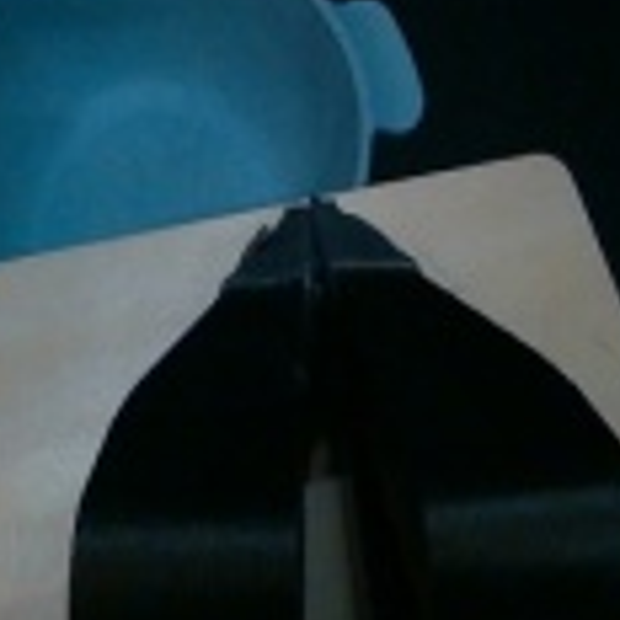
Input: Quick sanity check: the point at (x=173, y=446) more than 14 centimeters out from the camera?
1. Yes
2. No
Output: 2.
